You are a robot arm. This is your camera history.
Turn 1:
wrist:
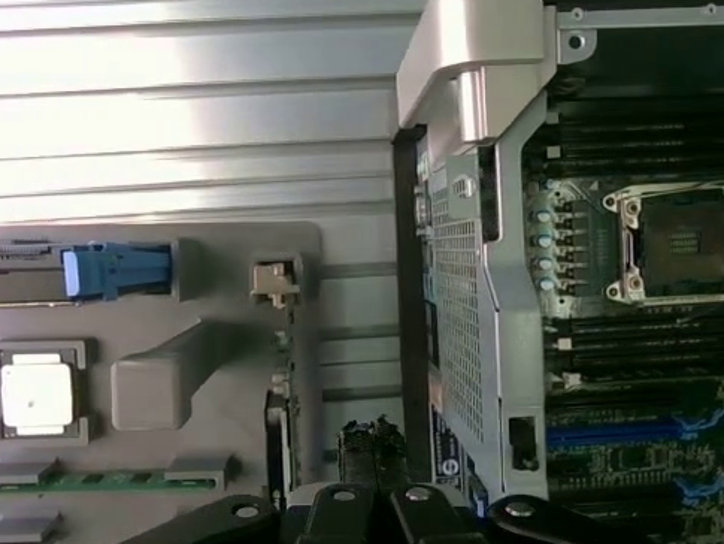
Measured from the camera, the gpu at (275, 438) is 30 centimetres away.
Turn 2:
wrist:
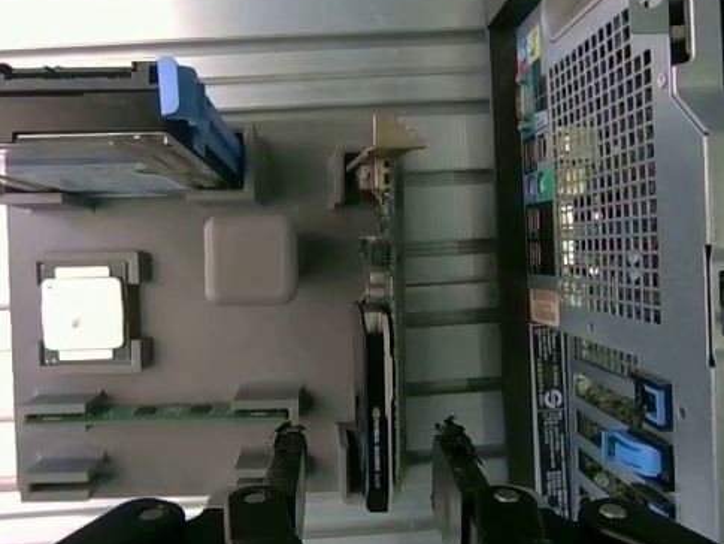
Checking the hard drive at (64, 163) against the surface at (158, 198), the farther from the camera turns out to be the surface at (158, 198).
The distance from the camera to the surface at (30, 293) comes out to 32 centimetres.
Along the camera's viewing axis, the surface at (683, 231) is 18 centimetres out.
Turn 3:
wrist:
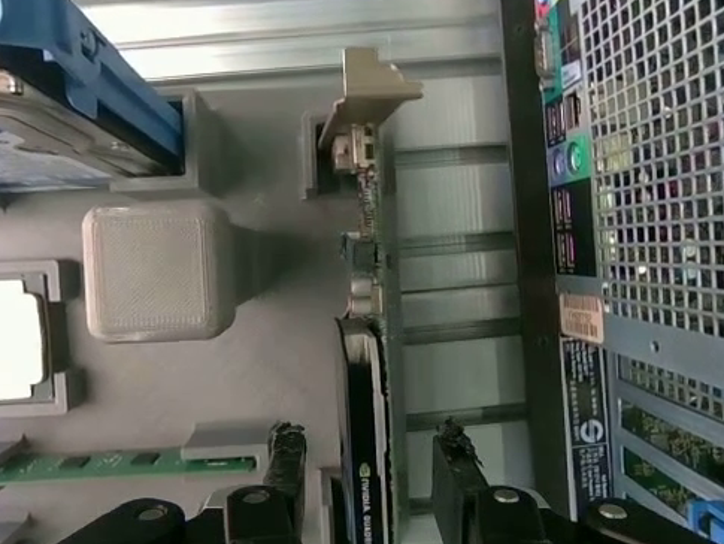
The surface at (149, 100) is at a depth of 18 centimetres.
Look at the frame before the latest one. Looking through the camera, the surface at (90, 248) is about 32 centimetres away.
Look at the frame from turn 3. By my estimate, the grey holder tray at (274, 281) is 26 centimetres from the camera.
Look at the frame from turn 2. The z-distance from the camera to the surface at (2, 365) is 32 centimetres.
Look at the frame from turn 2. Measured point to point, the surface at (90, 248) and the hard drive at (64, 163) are 12 centimetres apart.
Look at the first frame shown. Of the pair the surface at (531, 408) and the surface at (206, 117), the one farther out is the surface at (206, 117).
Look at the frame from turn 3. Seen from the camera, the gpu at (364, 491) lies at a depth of 19 centimetres.
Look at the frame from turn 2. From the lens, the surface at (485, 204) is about 34 centimetres away.
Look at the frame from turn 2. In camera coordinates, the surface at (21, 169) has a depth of 22 centimetres.
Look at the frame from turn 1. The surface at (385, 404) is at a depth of 38 centimetres.
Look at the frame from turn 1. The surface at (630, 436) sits 37 centimetres from the camera.
